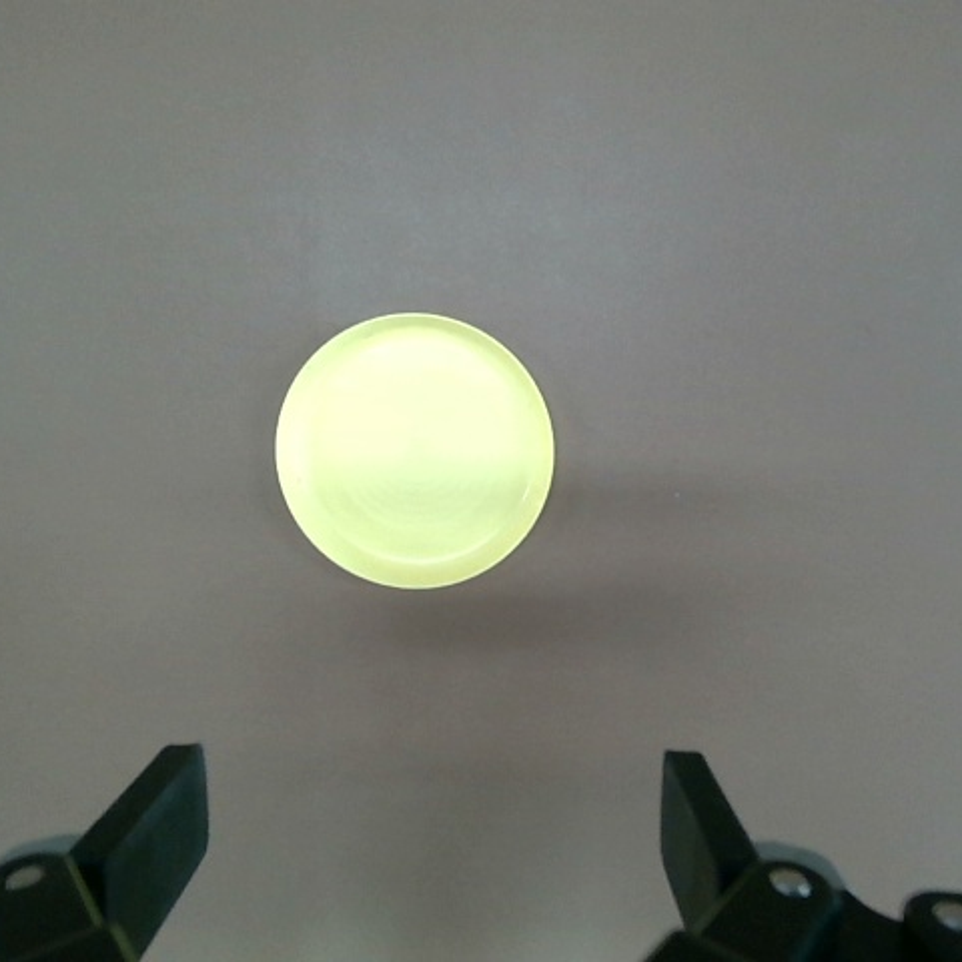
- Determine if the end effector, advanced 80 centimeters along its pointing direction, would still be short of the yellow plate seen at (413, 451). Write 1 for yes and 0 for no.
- 0
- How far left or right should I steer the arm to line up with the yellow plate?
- 3.9 centimeters to the left.
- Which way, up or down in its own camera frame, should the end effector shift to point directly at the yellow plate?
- Up.
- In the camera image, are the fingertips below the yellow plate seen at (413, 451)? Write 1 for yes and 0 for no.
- 1.
